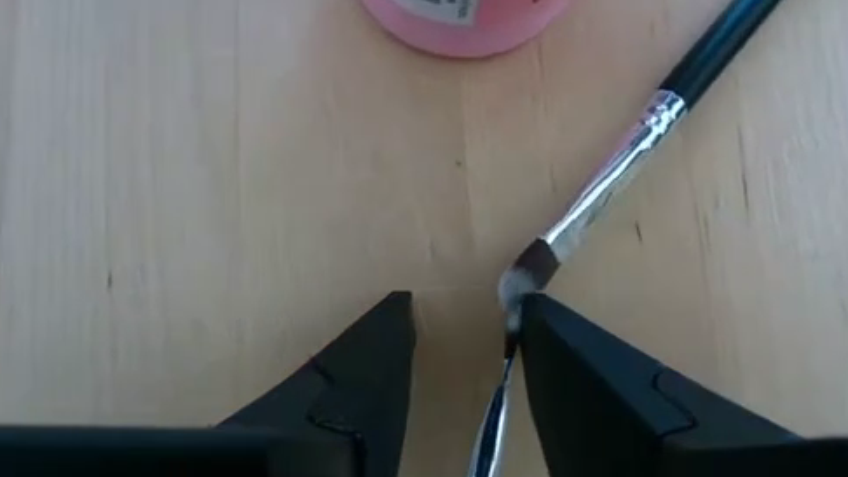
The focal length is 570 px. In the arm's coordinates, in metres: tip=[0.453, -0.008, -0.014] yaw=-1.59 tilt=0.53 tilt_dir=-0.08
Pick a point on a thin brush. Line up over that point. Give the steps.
Thin brush: at (484, 442)
Where the gripper would land: (464, 317)
Offset right in the image: about 0.001 m
Offset up in the image: about -0.021 m
Image right, in the arm's axes = (cos(yaw), sin(yaw)) = (cos(-1.59), sin(-1.59)) = (-0.019, -1.000)
Image up, in the arm's axes = (-sin(yaw), cos(yaw)) = (1.000, -0.019)
Move = offset right * image right + offset up * image up = 0.001 * (-0.019, -1.000) + (-0.021) * (1.000, -0.019) = (-0.021, -0.001) m
Goal = tip + move = (0.453, -0.008) + (-0.021, -0.001) = (0.432, -0.009) m
Length of the move = sqrt((-0.021)^2 + (-0.001)^2) = 0.021 m
Already lined up (within 0.02 m)? 0.021 >= 0.02, so no
